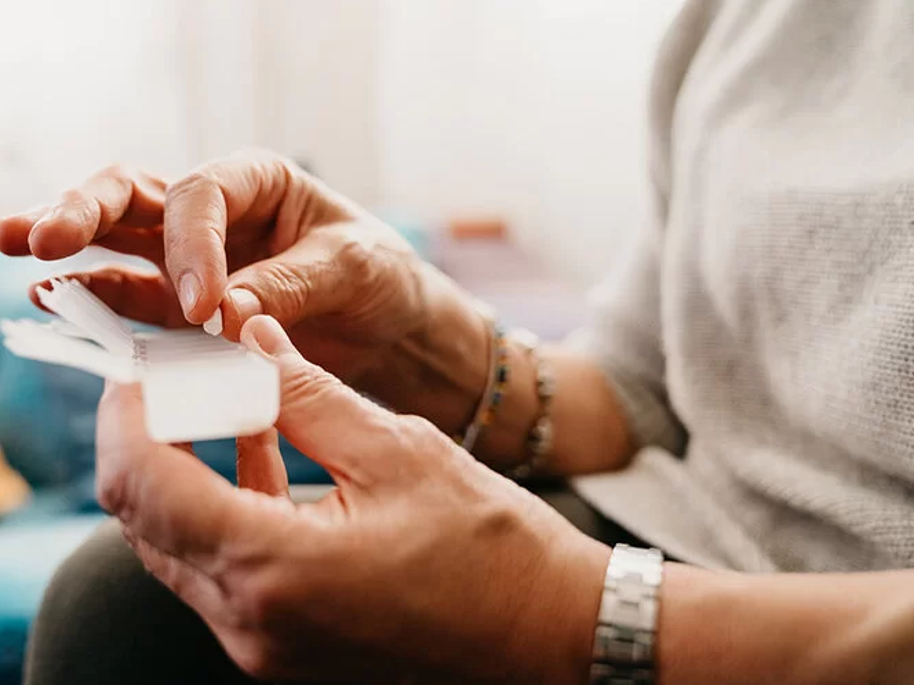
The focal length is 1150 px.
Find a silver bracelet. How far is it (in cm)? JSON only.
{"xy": [543, 412], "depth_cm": 44.7}
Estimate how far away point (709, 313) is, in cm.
41.0
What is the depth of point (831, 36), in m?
0.38
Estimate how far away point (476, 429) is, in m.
0.44
